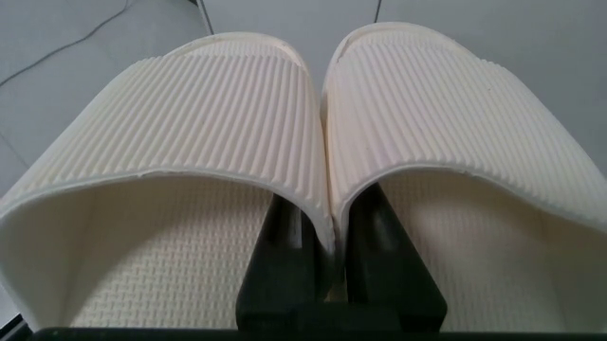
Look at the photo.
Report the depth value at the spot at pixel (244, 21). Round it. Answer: 66 cm.
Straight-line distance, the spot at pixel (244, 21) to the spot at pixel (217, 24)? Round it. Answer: 11 cm.
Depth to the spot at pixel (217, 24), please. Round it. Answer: 73 cm.
